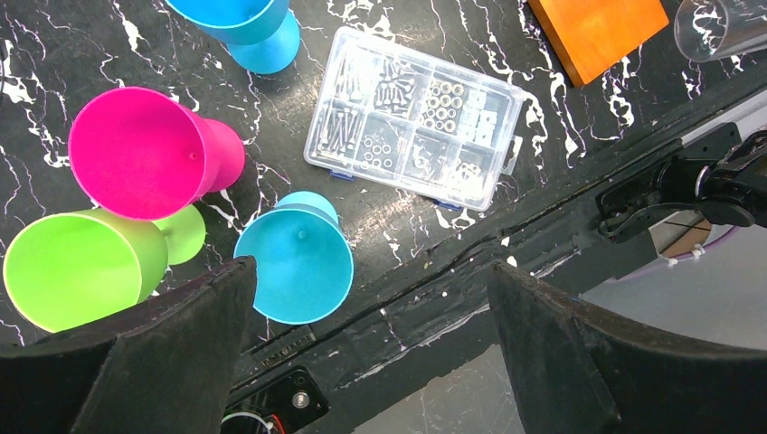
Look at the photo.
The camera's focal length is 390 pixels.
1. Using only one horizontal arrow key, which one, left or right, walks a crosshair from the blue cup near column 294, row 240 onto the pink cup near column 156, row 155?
left
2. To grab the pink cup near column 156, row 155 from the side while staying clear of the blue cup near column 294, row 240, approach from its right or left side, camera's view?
left
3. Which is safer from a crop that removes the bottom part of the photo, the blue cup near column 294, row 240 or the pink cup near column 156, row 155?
the pink cup
